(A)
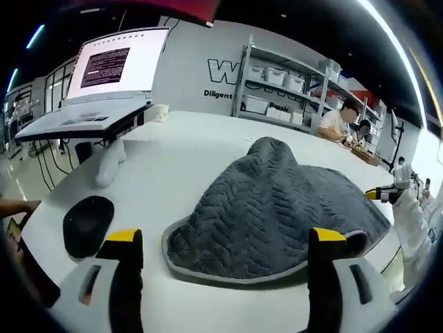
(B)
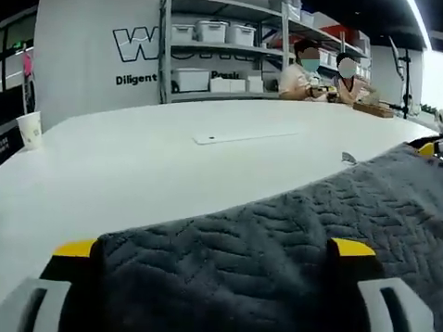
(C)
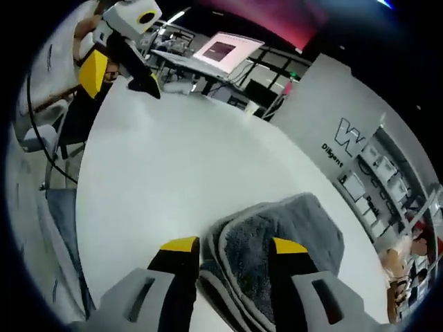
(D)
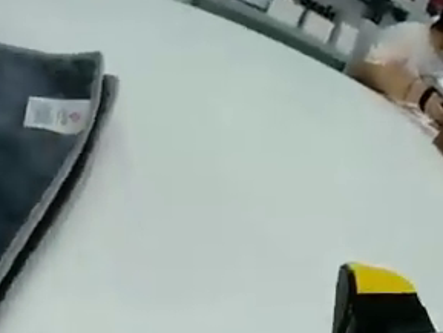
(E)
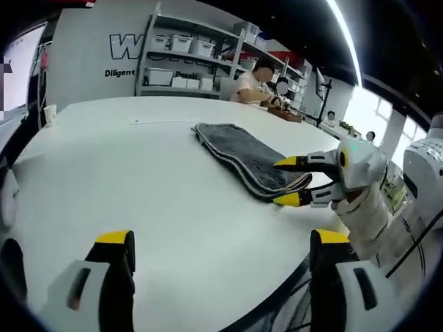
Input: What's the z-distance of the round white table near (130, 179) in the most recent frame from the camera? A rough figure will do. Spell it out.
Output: two hundred forty-nine millimetres
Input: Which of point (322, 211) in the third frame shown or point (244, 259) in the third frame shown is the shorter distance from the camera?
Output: point (244, 259) in the third frame shown
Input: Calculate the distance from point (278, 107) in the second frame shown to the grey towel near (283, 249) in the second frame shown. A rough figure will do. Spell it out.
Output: seven hundred thirty-three millimetres
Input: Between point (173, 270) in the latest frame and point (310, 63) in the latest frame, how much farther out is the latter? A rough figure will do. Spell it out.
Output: three thousand seven hundred seventy-four millimetres
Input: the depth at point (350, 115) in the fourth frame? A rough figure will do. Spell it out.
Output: six hundred forty-eight millimetres
